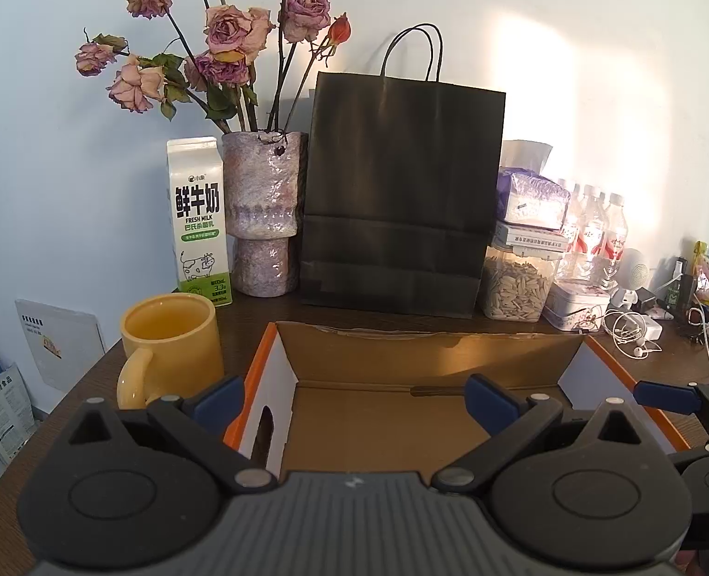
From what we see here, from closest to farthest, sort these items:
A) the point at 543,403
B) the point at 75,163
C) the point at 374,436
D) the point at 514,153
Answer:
1. the point at 543,403
2. the point at 374,436
3. the point at 514,153
4. the point at 75,163

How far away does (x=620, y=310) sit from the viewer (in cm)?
52.2

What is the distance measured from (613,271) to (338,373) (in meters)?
0.551

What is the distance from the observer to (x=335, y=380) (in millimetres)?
323

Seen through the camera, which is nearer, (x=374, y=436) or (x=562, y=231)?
(x=374, y=436)

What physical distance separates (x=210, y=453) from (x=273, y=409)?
0.190 m

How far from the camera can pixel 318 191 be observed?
1.450 ft

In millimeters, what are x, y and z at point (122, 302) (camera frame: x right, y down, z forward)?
(-520, 31, 651)

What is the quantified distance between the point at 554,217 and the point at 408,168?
21.1cm

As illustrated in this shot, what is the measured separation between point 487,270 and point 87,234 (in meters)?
0.798

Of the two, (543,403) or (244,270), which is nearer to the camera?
(543,403)

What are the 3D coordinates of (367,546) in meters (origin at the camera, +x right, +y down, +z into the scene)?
(0.002, 0.039, 0.042)

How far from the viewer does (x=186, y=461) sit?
0.191ft

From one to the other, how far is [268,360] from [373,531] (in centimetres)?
22.3

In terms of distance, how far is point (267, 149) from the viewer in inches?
16.13

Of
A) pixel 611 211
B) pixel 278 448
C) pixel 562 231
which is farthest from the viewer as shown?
pixel 611 211

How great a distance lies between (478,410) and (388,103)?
0.400 m

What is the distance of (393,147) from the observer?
0.419 meters

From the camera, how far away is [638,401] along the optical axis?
0.169 metres

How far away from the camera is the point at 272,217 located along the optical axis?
1.468 feet

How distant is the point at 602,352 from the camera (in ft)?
0.916

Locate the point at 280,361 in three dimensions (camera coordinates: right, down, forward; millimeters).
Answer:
(-63, 63, 286)

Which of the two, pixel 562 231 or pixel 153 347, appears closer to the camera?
pixel 153 347
